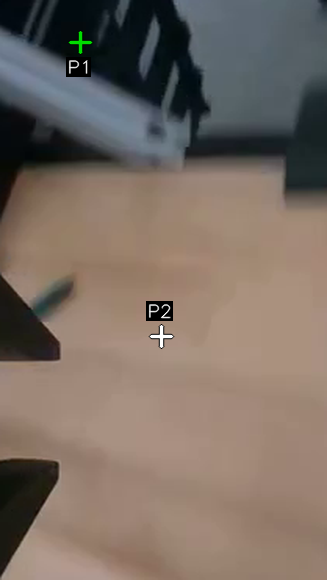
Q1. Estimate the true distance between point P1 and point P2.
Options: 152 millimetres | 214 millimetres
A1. 214 millimetres

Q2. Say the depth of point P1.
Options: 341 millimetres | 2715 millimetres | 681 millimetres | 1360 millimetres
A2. 341 millimetres

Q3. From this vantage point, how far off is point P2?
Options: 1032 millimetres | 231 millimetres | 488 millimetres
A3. 231 millimetres

